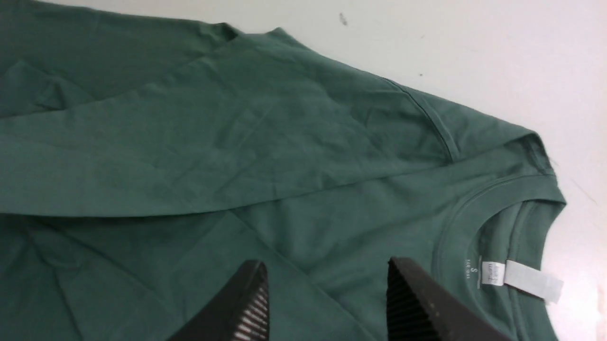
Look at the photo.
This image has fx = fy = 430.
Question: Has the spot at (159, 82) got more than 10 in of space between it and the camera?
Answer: yes

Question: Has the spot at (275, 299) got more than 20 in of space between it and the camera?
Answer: no

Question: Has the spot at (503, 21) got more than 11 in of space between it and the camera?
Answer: yes

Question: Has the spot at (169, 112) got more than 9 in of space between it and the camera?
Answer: yes

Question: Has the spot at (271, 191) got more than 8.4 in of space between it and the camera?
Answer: yes

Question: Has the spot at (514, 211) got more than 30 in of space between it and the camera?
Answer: no

